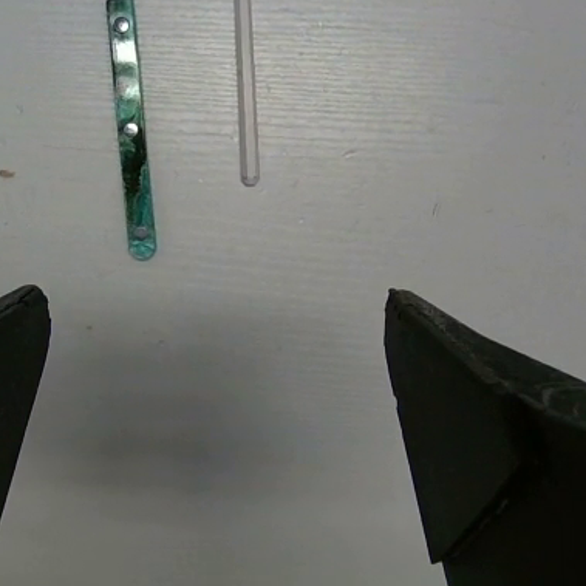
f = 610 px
Q: On which side, left or right, of the fingers is the teal-handled knife?
A: left
Q: What is the forward (approach-axis) distance from the jaw tips to the teal-handled knife in cm?
A: 14.1 cm
